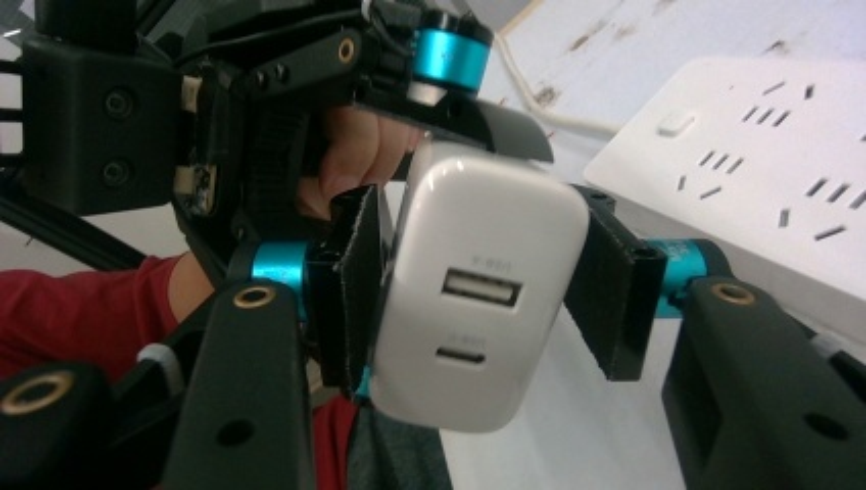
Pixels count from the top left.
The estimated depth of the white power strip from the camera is 16.6cm.
